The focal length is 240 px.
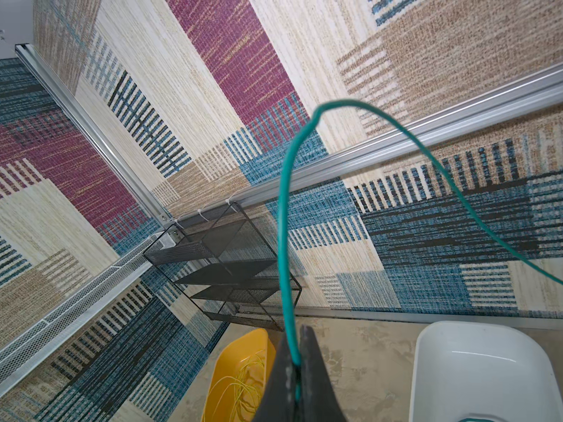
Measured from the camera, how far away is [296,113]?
410 mm

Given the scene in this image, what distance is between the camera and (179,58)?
45.2 cm

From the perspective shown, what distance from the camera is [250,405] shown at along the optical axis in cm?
56.3

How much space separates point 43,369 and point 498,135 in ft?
3.275

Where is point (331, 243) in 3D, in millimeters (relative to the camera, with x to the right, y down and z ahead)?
(120, 71, 558)

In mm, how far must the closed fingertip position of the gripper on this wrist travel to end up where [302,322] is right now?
640

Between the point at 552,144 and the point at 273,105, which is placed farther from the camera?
the point at 273,105

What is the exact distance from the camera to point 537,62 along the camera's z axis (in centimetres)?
24.2

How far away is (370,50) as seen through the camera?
30.9 cm

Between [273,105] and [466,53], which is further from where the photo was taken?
[273,105]

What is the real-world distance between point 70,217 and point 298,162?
646 mm

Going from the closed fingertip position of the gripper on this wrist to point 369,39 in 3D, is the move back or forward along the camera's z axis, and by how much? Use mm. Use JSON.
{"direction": "forward", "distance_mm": 208}

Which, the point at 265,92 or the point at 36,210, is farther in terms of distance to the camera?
the point at 36,210

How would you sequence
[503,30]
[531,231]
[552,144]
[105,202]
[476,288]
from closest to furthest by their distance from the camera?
[503,30]
[552,144]
[531,231]
[476,288]
[105,202]

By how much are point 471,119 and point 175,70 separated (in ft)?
1.641

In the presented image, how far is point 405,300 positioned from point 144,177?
2.626 ft

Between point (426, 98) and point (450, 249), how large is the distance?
0.264 m

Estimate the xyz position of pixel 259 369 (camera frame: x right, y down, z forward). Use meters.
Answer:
(-0.053, 0.386, 0.629)

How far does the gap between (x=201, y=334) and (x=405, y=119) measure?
0.889 metres

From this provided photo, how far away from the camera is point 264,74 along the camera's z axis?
1.300 ft

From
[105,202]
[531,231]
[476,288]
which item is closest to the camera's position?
[531,231]

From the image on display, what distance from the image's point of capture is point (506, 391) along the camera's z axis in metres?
0.334

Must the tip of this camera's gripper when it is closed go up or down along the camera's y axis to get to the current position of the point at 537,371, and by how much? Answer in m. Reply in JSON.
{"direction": "down", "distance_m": 0.162}

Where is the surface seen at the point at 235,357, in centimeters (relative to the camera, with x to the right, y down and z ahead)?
(-12.3, 37.9, 67.1)

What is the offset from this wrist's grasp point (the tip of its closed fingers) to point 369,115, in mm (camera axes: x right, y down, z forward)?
(132, -188, 264)

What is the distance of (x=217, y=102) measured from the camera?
1.550 feet

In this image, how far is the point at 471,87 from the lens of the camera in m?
0.282
